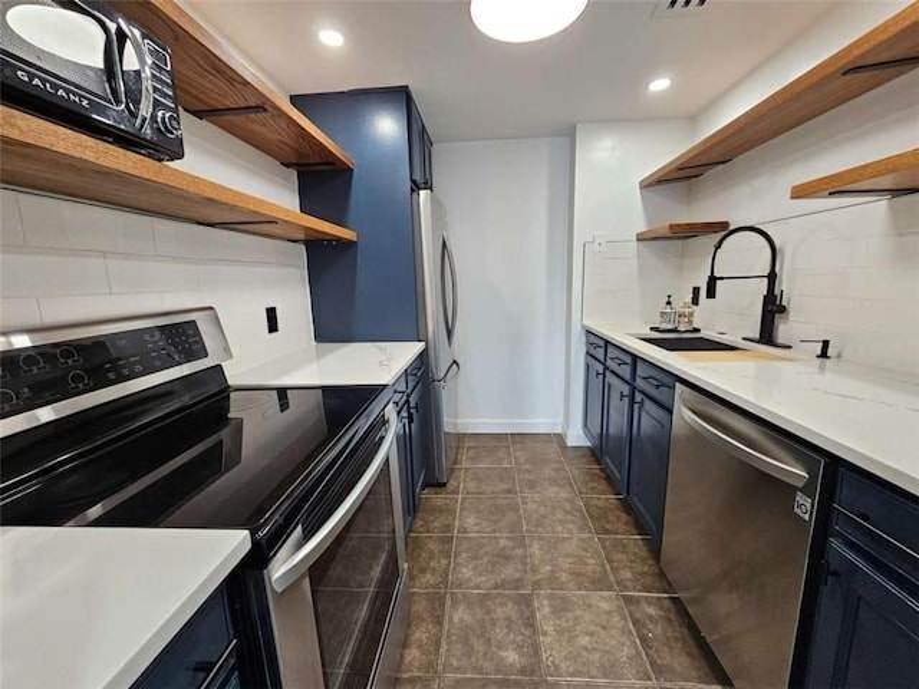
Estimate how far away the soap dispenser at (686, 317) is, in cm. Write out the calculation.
Endpoints: (687, 298), (685, 331)
True size ≈ 20.4 cm
Size in pixels = √((687 − 685)² + (331 − 298)²) = 33 px
Focal length ≈ 390 px
Depth = focal length × true size / size in pixels = 390 × 20.4 / 33 = 241.1 cm
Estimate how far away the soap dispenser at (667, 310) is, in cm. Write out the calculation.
Endpoints: (668, 294), (667, 330)
True size ≈ 23.2 cm
Size in pixels = √((668 − 667)² + (330 − 294)²) = 36 px
Depth = focal length × true size / size in pixels = 390 × 23.2 / 36 = 251.3 cm
